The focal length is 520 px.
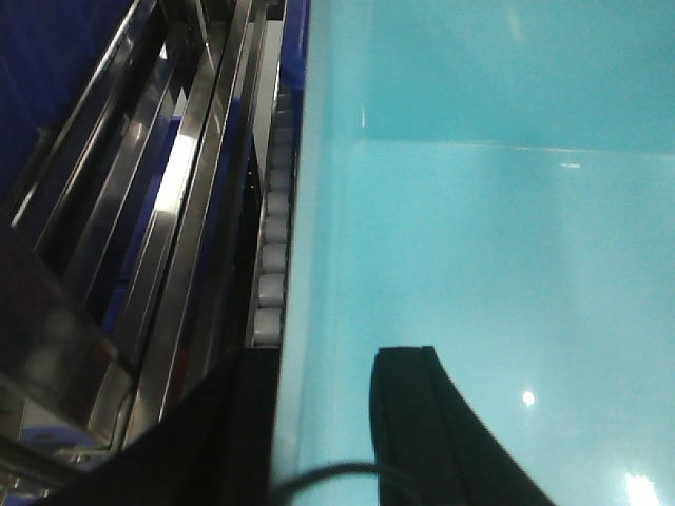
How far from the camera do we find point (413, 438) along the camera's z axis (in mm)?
82

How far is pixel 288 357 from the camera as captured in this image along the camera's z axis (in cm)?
10.2

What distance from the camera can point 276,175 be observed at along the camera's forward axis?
56.1 centimetres

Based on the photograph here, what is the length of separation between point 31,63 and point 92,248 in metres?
0.168

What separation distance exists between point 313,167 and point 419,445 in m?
0.092

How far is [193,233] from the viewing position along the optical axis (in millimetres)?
479

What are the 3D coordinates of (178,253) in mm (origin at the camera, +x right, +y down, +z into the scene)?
(-129, 21, 461)

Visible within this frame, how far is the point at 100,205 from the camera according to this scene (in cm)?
47.0

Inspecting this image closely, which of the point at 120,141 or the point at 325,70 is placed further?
the point at 120,141

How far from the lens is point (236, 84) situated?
651 mm

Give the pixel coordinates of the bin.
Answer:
(475, 211)

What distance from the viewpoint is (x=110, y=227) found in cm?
46.4

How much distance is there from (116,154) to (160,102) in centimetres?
11.3

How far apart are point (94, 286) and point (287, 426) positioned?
382mm

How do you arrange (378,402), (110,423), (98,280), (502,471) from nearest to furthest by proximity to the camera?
(502,471) → (378,402) → (110,423) → (98,280)

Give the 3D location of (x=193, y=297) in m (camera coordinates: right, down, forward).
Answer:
(-0.111, 0.057, 0.440)

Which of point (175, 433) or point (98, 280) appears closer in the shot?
point (175, 433)

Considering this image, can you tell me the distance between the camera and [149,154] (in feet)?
1.792
